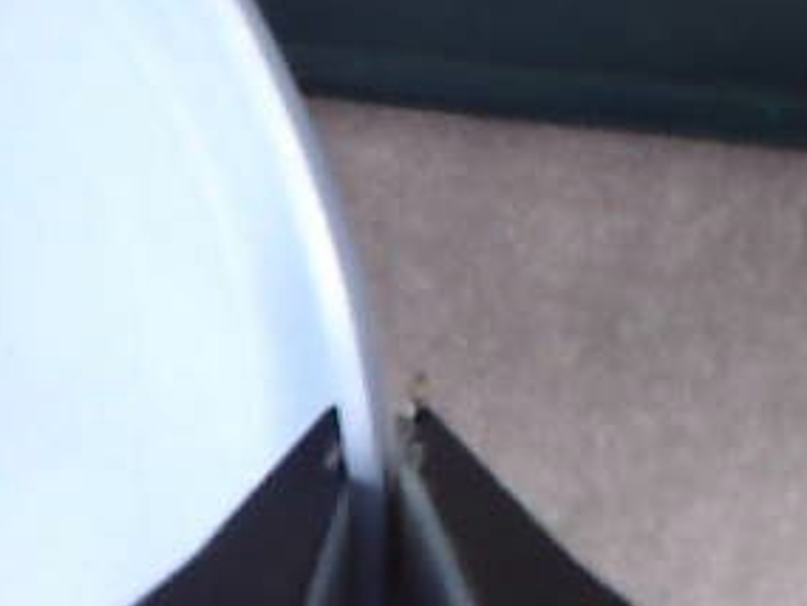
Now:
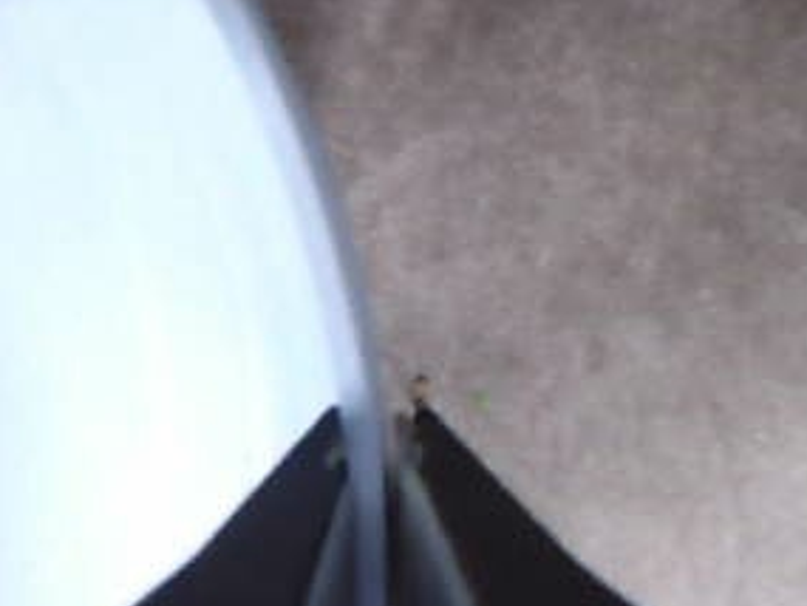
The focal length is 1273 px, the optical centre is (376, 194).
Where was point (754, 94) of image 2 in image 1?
[401, 204]
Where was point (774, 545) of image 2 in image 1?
hidden
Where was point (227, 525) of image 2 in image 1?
on the gripper
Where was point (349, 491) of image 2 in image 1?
on the gripper
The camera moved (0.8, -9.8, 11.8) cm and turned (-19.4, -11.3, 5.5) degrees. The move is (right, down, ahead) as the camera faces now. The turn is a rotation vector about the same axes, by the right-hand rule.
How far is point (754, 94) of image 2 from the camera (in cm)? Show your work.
Same point in image 1: (401, 204)
Lens distortion: small
Without the rotation = (401, 204) rotated by (19.4, 11.3, -5.5) degrees = (646, -265)
Disparity in y = -265 - 94 = -359 px
Pixels from centre = -265 - 194 = -459 px
Depth = (focal length * move down - pixels from centre * move ahead) / disparity = (1273 * (-9.8) - (-459) * 11.8) / (-359) = (-12475.4 - (-5416.2)) / (-359) = -7059.2 / (-359) = 19.7 cm
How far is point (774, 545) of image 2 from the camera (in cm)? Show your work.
Same point in image 1: hidden, so can't triangulate
Depth ~ 20.4 cm
